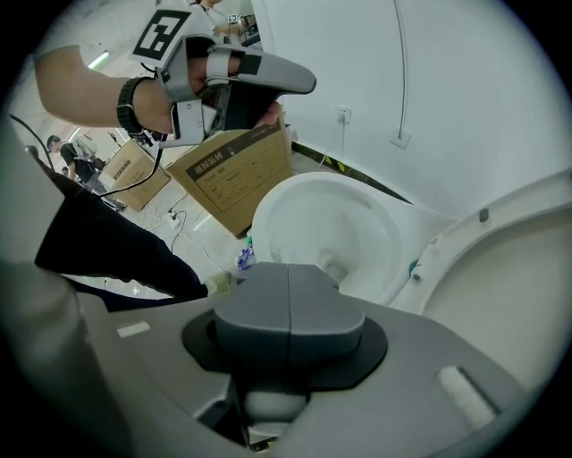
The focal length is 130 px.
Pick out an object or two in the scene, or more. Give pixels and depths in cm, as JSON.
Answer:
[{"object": "bowl", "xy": [326, 227], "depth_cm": 44.4}]

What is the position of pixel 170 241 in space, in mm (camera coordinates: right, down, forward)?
(-867, 116, 817)

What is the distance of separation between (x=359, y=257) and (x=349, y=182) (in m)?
0.233

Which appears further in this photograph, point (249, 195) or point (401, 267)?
point (249, 195)

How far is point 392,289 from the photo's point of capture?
0.216 meters

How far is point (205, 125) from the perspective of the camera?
115 mm

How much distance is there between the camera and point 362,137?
63.9cm

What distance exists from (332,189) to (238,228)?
49.7cm

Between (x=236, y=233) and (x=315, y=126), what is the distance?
34.92 inches

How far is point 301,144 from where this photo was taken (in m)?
1.015

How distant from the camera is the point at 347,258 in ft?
1.440

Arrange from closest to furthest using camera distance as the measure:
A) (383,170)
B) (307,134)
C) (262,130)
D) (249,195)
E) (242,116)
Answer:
(242,116) → (262,130) → (249,195) → (383,170) → (307,134)

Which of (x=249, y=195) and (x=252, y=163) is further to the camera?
(x=249, y=195)

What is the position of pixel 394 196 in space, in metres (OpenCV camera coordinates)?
(0.660, -0.180, 0.696)

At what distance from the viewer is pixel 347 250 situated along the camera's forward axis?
0.431 meters

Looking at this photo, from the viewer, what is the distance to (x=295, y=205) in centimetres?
42.6

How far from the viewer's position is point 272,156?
1.724 ft

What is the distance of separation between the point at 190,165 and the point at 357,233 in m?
0.553
